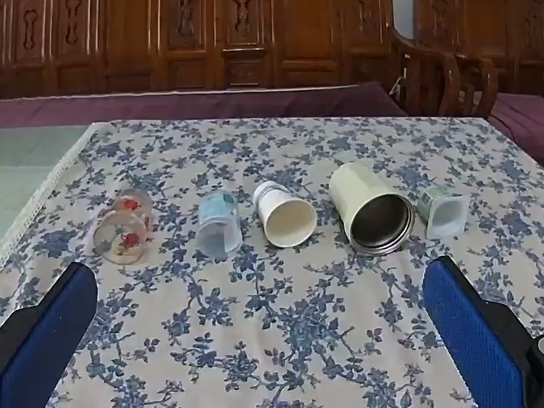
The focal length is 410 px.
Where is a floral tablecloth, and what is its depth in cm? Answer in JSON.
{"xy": [262, 360], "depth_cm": 35.8}
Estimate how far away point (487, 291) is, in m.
0.422
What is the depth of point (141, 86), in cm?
153.5
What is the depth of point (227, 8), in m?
1.493
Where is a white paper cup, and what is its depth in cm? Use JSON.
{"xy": [283, 214], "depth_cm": 50.9}
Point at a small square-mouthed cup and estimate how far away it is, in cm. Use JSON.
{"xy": [444, 212], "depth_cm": 51.7}
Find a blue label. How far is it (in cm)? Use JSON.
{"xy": [216, 208], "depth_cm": 51.2}
